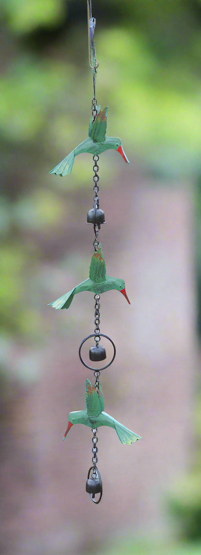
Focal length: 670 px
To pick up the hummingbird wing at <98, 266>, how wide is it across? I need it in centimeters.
2.4 cm.

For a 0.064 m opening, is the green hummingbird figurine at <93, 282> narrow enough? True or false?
False.

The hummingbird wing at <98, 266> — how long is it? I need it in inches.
2.4 in.

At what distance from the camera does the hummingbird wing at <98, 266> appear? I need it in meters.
1.020 m.

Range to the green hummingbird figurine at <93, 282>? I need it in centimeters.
102.8 cm.

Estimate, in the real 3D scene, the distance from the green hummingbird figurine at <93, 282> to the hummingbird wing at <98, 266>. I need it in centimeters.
2.7 cm.

